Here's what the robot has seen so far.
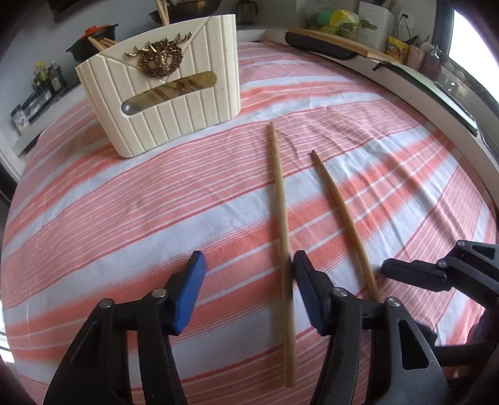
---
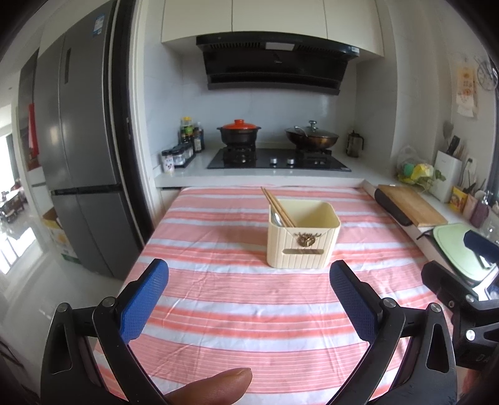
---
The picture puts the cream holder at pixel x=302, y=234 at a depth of 389 mm.
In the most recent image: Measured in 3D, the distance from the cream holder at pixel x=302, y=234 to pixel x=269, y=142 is 1067 mm.
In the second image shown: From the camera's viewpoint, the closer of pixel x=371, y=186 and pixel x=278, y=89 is pixel x=371, y=186.
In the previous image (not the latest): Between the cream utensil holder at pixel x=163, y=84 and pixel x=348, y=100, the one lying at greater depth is pixel x=348, y=100.
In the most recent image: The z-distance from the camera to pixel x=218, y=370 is 232 mm.
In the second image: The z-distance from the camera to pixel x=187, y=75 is 1078 mm.
